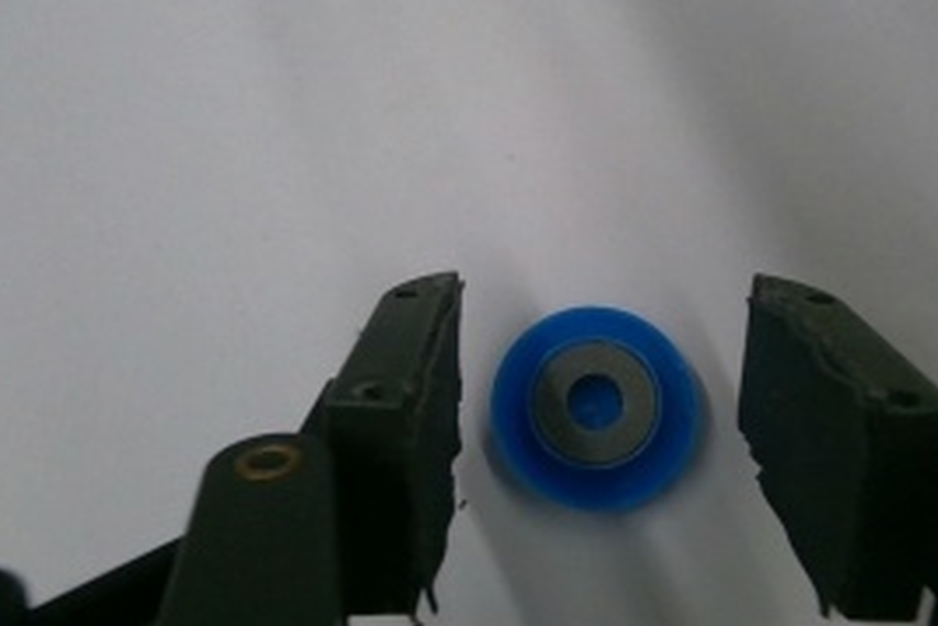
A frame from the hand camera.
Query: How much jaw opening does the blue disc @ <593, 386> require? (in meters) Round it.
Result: 0.03 meters
